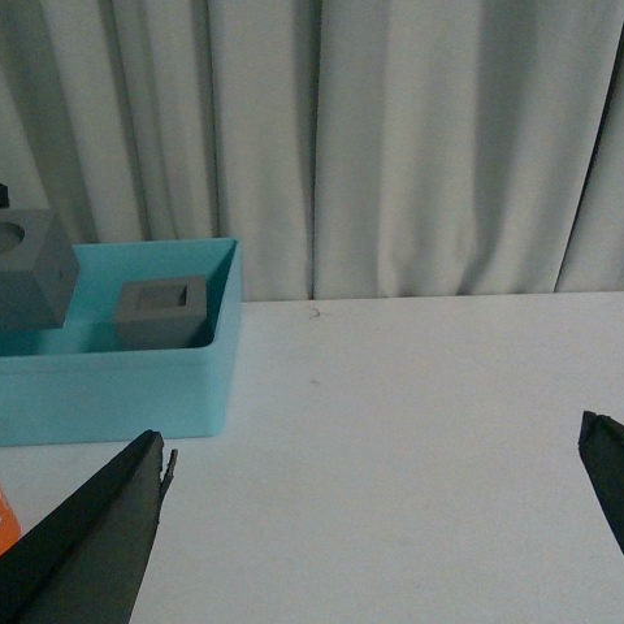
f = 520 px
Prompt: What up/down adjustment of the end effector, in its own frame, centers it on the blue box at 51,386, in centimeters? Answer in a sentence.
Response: The TCP, moving up or down in the end effector's frame to center on the blue box at 51,386, needs to go 19.2 cm down.

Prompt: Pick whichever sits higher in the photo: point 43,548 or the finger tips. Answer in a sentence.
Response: In the photo, the finger tips appear higher than point 43,548.

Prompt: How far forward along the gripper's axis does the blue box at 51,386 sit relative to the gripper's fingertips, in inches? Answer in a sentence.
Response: Only counting the approach direction, the blue box at 51,386 is forward of the fingertip plane by 10.4 in.

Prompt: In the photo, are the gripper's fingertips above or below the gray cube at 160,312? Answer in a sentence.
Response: In the photo, the gripper's fingertips are below the gray cube at 160,312.

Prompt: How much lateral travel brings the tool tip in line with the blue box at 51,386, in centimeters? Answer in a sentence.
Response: Centering the tool tip on the blue box at 51,386 calls for a sideways translation of 22.3 cm to the left.

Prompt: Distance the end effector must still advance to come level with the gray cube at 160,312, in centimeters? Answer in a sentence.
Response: To be level with the gray cube at 160,312, the gripper must still advance 36.0 cm.

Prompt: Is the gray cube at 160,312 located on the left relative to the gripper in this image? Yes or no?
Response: Yes

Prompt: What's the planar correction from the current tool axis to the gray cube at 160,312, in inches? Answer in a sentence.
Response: To line the gripper up with the gray cube at 160,312 in its own frame, it should move 6.1 in to the left and 6.9 in down.

